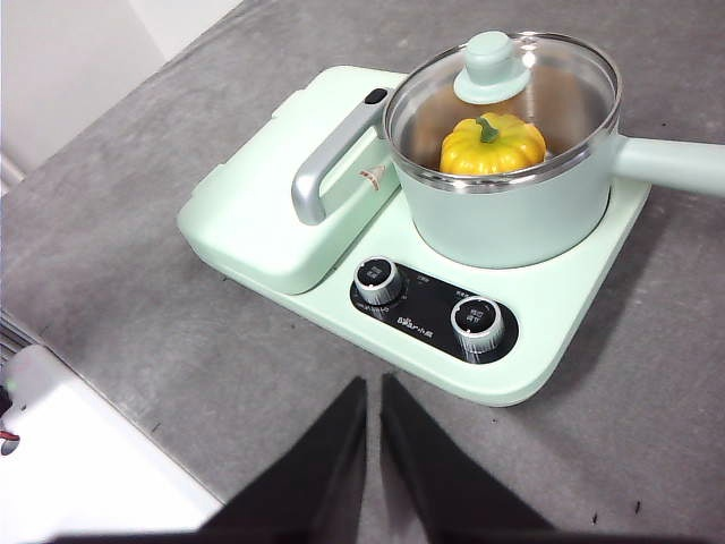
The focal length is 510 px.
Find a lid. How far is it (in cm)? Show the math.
Position in the image: (552, 79)
Opposite edges: (475, 36), (533, 181)
Span in the image = sqrt((533 - 475)^2 + (181 - 36)^2) = 156 px
Real span: about 10.2 cm
Distance = focal length * real span / span in the image = 510 * 10.2 / 156 = 33.3 cm
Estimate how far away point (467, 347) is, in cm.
33.6
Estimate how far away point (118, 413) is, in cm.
46.4
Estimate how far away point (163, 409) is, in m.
0.451
